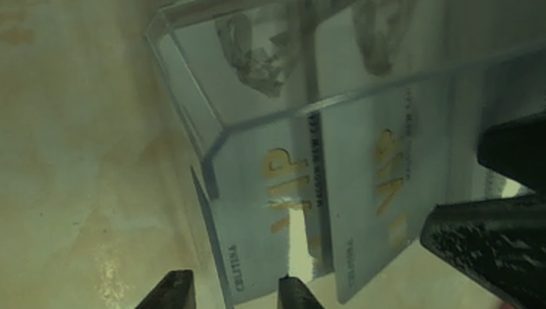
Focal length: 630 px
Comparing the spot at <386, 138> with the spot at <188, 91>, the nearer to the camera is the spot at <188, 91>.
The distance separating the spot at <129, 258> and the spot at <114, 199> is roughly 2 centimetres.
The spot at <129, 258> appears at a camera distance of 18 centimetres.
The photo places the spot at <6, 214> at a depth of 16 centimetres.
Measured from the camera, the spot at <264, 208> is 17 centimetres away.
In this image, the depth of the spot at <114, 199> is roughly 17 centimetres.
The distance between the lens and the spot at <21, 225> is 16 centimetres.
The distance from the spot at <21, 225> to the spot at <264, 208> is 7 centimetres.
